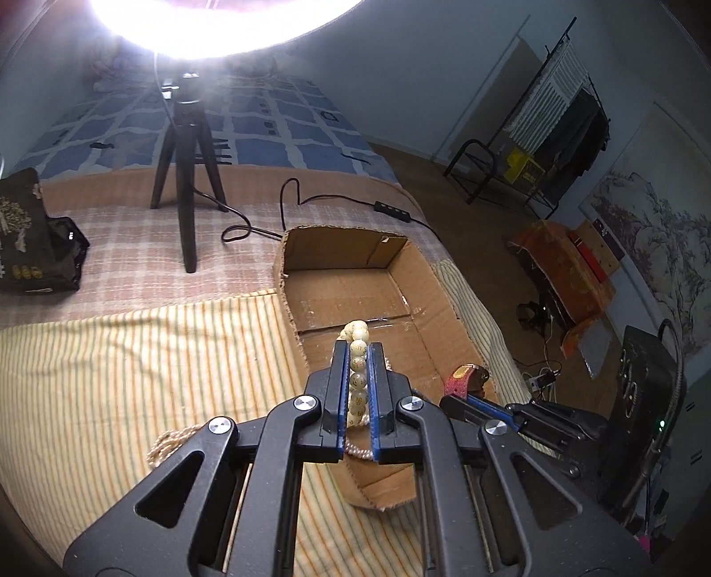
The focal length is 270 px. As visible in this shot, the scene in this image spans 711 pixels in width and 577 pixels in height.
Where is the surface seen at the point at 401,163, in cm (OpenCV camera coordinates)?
(29.4, -76.6, 166.0)

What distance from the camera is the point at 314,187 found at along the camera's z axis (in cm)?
44.7

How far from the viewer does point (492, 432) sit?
0.063m

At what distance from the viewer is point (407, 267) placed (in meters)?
0.346

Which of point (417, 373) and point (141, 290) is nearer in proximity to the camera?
point (141, 290)

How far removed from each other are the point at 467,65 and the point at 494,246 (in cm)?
126.8

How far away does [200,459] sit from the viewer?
0.175 feet

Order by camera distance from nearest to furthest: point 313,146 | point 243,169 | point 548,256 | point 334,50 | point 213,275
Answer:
point 213,275, point 243,169, point 313,146, point 334,50, point 548,256

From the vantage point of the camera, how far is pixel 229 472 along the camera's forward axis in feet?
0.180

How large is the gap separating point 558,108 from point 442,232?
58.08 inches

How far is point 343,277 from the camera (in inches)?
13.09

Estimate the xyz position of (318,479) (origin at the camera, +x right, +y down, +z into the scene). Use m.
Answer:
(-0.032, 0.168, 0.185)

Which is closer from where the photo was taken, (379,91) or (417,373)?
(417,373)

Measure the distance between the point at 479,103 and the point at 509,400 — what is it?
6.926 ft

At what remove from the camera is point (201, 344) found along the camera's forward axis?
216 millimetres

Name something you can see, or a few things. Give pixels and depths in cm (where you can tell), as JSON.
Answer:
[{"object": "ring-light tripod", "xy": [186, 177]}, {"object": "black bag", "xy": [31, 239]}, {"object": "watch", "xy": [466, 377], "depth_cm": 18.2}, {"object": "cream bead bracelet", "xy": [358, 386]}, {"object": "cardboard box", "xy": [350, 288], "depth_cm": 32.5}]

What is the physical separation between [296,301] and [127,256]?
209 millimetres

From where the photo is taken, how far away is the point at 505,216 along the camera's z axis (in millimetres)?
1905
